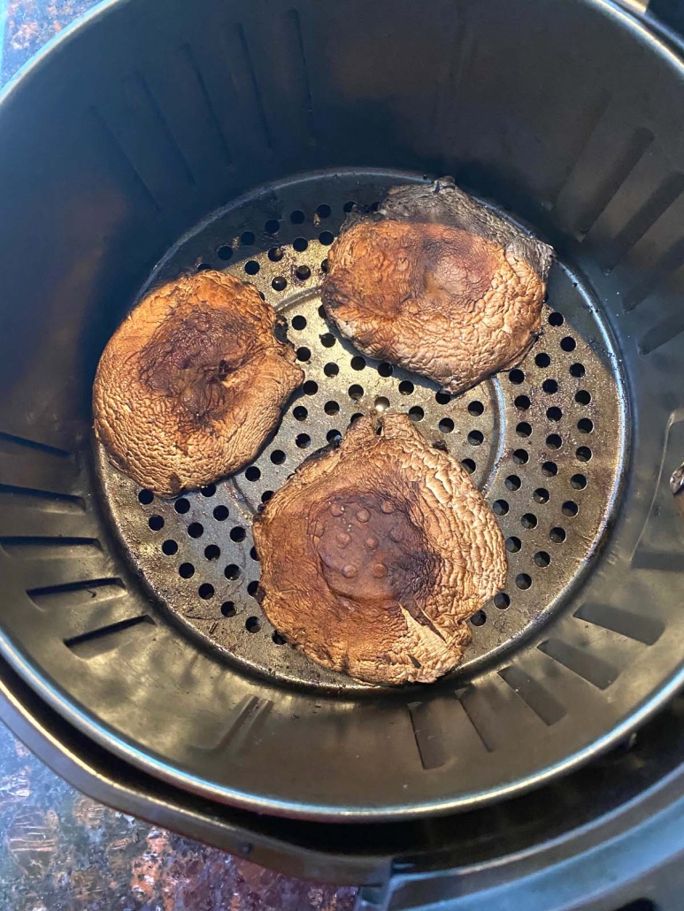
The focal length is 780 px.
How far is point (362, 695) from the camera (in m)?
0.274
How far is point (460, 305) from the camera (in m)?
0.275
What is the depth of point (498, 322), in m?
0.275
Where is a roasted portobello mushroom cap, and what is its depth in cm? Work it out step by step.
Position in the image: (380, 555)
Endpoints: (378, 416), (380, 684)
Apparent size = √((380 − 378)² + (684 − 416)²) = 268 px
True size ≈ 9.0 cm
Distance from the camera = focal length × true size / apparent size = 780 × 9.0 / 268 = 26.2 cm
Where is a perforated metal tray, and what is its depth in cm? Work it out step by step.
Position in the image: (485, 426)
Endpoints: (98, 452), (624, 437)
Apparent size = √((624 − 98)² + (452 − 437)²) = 526 px
True size ≈ 19.2 cm
Distance from the camera = focal length × true size / apparent size = 780 × 19.2 / 526 = 28.5 cm
